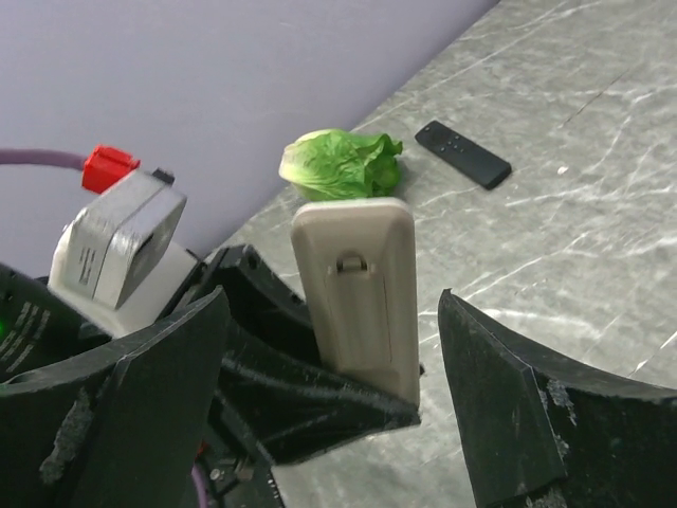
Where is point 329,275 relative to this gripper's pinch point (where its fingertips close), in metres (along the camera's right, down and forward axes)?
(-0.001, -0.009, 0.018)

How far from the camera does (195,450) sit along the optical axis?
0.12 m

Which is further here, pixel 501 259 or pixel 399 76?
pixel 399 76

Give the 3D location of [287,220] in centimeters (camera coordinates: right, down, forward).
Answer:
(-8.8, -4.6, 62.2)

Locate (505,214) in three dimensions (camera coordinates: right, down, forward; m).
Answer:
(0.171, -0.040, 0.445)

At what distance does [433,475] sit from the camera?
0.34 metres

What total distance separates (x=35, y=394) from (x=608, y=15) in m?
0.70

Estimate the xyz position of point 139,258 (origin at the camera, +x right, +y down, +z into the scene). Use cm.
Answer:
(-7.4, 0.3, 14.7)

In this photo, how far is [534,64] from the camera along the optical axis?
55.5 cm

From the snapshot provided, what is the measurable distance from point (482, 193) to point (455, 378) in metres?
0.39

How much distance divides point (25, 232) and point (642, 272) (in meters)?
0.72

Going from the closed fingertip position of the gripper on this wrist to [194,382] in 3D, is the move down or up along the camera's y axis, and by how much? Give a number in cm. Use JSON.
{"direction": "down", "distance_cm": 1.8}

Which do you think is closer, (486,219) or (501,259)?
(501,259)

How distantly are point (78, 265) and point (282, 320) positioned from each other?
0.322ft

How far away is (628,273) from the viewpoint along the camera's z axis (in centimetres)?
35.3

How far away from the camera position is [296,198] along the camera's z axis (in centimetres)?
64.1

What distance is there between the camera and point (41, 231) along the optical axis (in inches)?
22.47

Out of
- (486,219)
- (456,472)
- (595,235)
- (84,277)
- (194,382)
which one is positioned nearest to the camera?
(194,382)

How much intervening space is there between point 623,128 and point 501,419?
46.5 cm

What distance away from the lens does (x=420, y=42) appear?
27.25 inches

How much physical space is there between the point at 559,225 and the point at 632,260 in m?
0.07

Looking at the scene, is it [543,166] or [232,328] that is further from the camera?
[543,166]

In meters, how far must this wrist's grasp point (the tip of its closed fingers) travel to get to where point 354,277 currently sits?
0.02

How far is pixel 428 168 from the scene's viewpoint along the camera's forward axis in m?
0.54

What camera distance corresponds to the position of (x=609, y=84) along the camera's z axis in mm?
476

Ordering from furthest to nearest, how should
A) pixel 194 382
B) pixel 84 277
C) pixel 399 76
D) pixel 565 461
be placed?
pixel 399 76, pixel 84 277, pixel 194 382, pixel 565 461

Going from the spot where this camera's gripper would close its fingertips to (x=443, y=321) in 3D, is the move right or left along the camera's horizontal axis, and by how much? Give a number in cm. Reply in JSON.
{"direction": "right", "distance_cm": 3.8}
